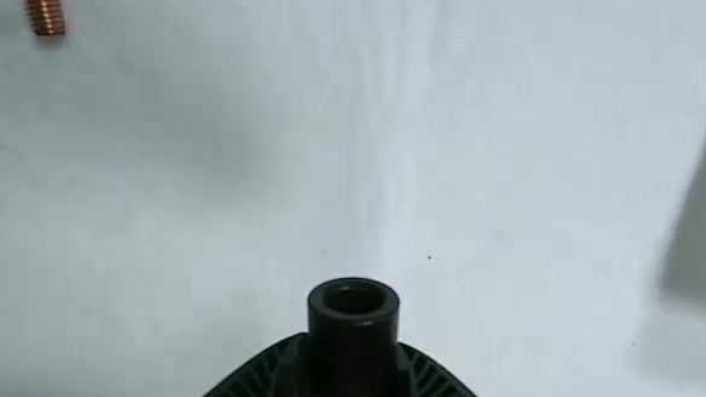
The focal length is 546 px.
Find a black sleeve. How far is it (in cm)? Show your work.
Pixel: (355, 364)
Opposite edges: (304, 363), (397, 371)
Span in the image = √((397 - 304)² + (371 - 363)²) = 93 px
Actual span ≈ 2.2 cm
Depth = focal length · actual span / span in the image = 546 · 2.2 / 93 = 12.9 cm
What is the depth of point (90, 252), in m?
0.20
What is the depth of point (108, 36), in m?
0.17
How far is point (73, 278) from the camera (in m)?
0.20
